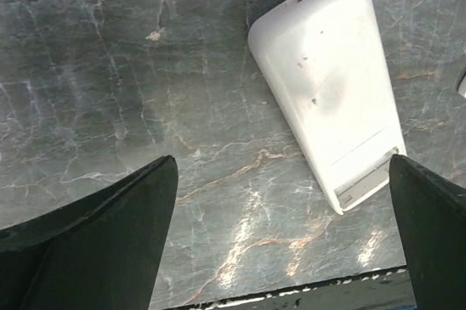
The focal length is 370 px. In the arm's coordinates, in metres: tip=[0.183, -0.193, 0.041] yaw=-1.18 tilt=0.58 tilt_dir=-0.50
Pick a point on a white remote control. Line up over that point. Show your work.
White remote control: pixel (332, 101)
Spot straight below the gripper: (249, 126)
Gap right in the picture ~ 0.033 m
Gap up in the picture ~ 0.015 m
Picture right, in the arm's axes = (cos(yaw), sin(yaw)) = (cos(-1.18), sin(-1.18)) = (0.381, -0.925)
Picture up, in the arm's axes = (-sin(yaw), cos(yaw)) = (0.925, 0.381)
Move = gap right * picture right + gap up * picture up = 0.033 * (0.381, -0.925) + 0.015 * (0.925, 0.381) = (0.026, -0.025) m
Goal = tip + move = (0.183, -0.193) + (0.026, -0.025) = (0.209, -0.218) m
Length of the move = sqrt(0.026**2 + (-0.025)**2) = 0.036 m
Already lined up (within 0.02 m)? 0.036 >= 0.02, so no
